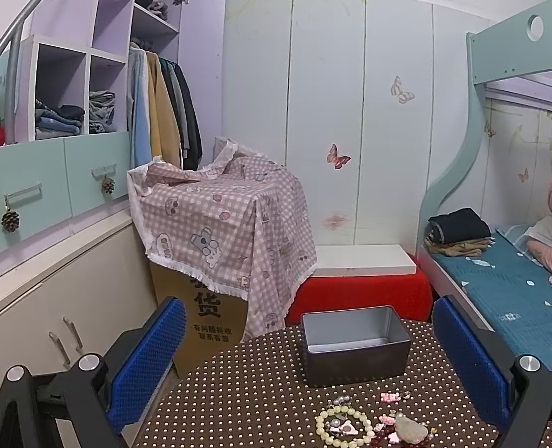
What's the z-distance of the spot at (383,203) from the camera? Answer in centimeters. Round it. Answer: Somewhere near 164 centimeters.
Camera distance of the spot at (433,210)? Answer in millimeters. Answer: It's roughly 1584 millimeters from the lens.
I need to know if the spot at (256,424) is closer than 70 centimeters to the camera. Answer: yes
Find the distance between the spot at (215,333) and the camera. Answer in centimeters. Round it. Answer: The spot at (215,333) sits about 112 centimeters away.
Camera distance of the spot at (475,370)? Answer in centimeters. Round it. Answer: The camera is 7 centimeters from the spot at (475,370).
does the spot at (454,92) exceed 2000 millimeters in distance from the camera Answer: no
